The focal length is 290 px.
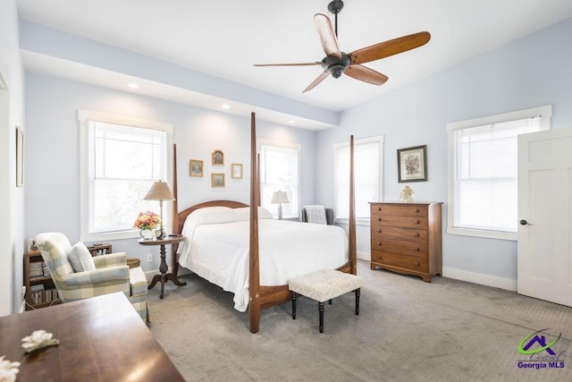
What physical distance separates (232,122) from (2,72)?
3430mm

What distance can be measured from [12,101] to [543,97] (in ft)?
17.8

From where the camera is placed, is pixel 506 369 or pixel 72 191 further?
pixel 72 191

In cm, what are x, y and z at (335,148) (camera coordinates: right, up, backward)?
(106, 89, -614)

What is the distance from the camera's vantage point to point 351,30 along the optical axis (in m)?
3.20

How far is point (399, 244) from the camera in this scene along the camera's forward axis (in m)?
4.46

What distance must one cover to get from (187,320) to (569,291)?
411cm

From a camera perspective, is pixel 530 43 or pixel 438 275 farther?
pixel 438 275

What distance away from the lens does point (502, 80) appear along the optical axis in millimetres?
3809

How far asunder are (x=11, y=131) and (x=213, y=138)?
2.91m

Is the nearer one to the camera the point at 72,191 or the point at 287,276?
the point at 287,276

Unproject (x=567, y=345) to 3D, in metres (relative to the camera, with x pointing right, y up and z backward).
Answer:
(2.33, -1.28, -2.38)

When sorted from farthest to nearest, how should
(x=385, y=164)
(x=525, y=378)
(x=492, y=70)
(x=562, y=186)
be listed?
1. (x=385, y=164)
2. (x=492, y=70)
3. (x=562, y=186)
4. (x=525, y=378)

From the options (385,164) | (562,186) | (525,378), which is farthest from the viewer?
(385,164)

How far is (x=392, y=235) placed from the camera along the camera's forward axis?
456 cm

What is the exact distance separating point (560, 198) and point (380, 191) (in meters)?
2.46

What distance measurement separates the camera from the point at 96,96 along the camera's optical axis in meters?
3.79

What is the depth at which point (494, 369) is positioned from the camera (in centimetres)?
208

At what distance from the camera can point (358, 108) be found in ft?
18.6

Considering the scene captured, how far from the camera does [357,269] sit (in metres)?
4.82

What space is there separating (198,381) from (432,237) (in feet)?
11.7

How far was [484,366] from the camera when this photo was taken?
211cm

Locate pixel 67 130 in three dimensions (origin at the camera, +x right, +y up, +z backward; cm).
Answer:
(-271, 75, -358)
